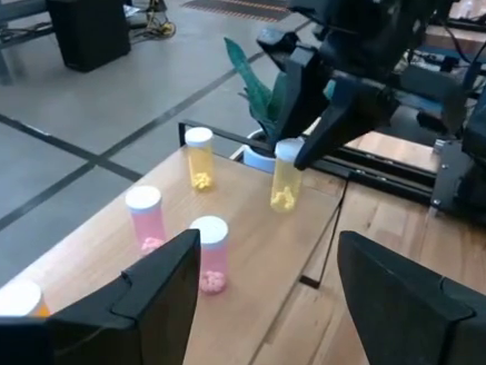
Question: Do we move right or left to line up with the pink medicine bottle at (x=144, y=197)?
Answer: left

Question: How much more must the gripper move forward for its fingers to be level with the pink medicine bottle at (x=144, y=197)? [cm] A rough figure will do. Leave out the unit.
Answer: 16

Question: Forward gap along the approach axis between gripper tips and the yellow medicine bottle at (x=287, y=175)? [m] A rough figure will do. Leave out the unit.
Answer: 0.21

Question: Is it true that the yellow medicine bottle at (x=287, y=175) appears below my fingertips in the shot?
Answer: No

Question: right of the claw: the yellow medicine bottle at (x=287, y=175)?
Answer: Yes

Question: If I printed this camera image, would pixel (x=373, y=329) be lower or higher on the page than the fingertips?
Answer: Lower

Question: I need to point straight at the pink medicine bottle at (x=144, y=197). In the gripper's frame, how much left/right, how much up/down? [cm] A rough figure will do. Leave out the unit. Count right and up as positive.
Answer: [-9, -5]

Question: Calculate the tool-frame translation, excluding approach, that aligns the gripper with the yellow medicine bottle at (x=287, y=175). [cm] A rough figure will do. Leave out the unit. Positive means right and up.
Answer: [3, -5]

